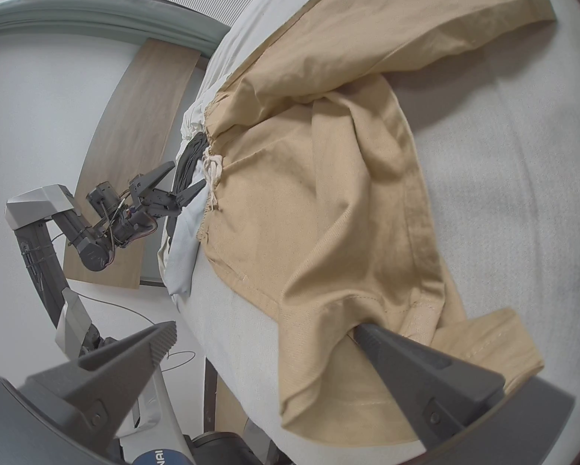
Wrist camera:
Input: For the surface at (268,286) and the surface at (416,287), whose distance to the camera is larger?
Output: The surface at (268,286)
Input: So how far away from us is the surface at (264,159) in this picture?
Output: Approx. 0.209 m
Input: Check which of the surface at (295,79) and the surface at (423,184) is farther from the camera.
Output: The surface at (295,79)
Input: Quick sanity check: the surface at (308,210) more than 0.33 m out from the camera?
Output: No
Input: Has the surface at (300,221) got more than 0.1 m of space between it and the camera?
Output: Yes
